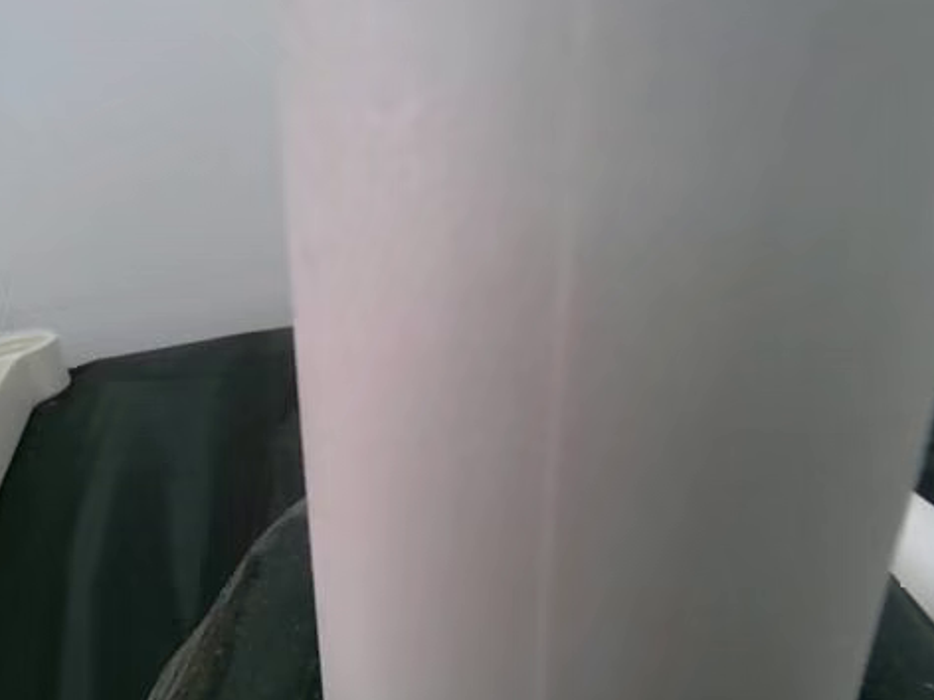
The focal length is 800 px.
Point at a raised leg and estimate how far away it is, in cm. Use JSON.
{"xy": [655, 392], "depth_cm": 5.0}
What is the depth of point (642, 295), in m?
0.048
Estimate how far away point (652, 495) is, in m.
0.052
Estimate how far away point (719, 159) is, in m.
0.045
